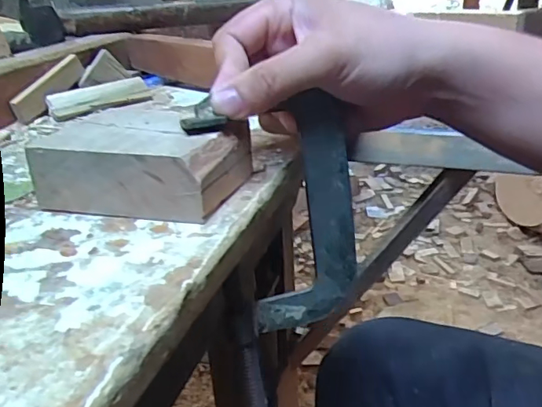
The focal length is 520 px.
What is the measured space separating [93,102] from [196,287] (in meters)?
0.29

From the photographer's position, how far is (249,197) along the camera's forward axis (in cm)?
27.0

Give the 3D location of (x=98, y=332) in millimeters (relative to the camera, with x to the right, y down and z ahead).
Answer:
(-59, 45, 179)

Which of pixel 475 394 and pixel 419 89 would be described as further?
pixel 475 394

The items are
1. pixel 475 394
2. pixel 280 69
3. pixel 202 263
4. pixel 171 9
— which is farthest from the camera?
pixel 171 9

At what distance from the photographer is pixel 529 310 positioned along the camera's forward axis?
1.32m

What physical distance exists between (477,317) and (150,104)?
113.3 centimetres

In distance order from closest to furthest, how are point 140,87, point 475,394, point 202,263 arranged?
point 202,263
point 475,394
point 140,87

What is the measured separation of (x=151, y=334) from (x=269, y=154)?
0.572 feet

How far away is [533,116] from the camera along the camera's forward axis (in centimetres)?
28.2

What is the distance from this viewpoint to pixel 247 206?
0.26 meters

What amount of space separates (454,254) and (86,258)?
1518mm

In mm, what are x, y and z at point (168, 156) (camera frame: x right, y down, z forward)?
(-46, -21, 235)

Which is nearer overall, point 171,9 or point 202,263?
point 202,263

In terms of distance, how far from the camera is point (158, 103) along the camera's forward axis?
464 millimetres

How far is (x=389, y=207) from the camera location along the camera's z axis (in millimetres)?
1900

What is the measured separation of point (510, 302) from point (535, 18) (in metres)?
1.63

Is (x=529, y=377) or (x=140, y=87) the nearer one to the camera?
(x=529, y=377)

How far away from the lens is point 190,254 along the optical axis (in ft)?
0.73

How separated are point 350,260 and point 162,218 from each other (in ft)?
0.39

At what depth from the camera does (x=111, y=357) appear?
0.551 ft

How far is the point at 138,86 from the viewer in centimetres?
46.6

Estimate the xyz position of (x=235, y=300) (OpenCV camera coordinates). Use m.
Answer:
(-0.021, 0.056, 0.301)
